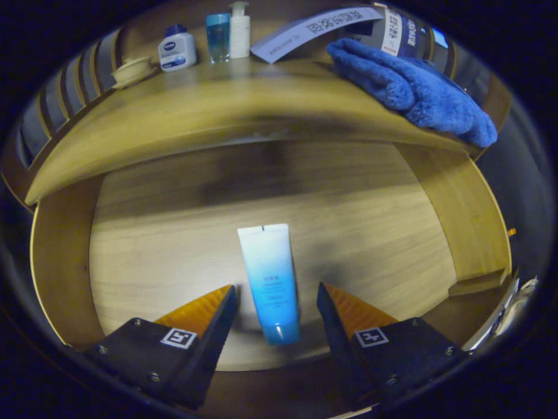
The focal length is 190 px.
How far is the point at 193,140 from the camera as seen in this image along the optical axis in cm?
9.5

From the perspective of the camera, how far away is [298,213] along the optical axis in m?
0.216

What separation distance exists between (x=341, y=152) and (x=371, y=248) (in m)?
0.167

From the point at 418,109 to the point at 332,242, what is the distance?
0.172 meters

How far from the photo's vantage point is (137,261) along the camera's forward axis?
0.173 metres

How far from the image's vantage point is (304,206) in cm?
22.0

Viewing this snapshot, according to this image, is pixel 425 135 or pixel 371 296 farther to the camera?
pixel 371 296

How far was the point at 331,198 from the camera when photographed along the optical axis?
0.229 metres

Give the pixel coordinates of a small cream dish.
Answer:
[131, 70]

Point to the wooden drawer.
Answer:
(61, 262)

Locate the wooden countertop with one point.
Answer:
[207, 110]

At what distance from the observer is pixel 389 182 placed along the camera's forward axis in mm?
249

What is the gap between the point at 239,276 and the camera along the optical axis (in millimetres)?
174

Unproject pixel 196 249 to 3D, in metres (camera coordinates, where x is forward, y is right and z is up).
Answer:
(0.188, -0.089, -0.049)

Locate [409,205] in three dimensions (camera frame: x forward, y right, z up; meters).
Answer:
(0.231, 0.190, 0.009)

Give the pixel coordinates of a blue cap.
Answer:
[175, 29]

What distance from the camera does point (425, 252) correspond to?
0.630 feet

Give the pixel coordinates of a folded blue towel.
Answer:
(415, 88)

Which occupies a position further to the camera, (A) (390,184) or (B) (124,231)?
(A) (390,184)

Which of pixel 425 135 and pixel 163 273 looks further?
pixel 163 273

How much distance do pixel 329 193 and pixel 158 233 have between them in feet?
0.710

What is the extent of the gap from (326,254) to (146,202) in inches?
9.33

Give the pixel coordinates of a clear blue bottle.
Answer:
[218,36]
